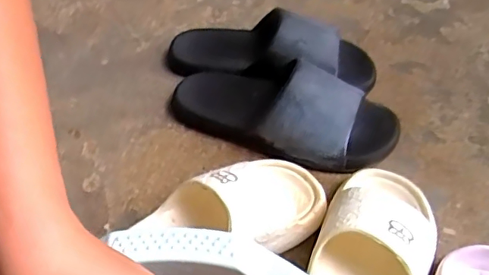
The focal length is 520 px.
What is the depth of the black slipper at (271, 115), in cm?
60.2
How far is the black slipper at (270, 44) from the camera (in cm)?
67.0
